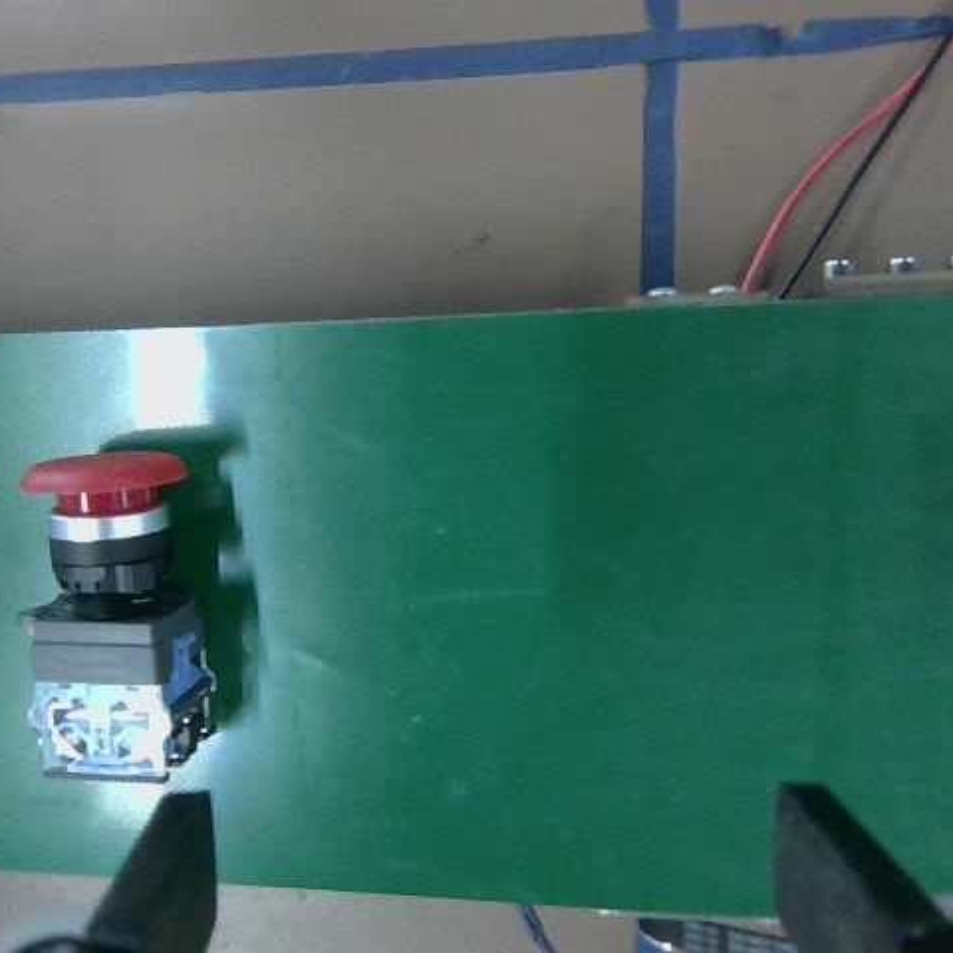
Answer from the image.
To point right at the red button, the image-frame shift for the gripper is up.
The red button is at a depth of 8.8 in.
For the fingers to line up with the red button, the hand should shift 3.6 in to the left.
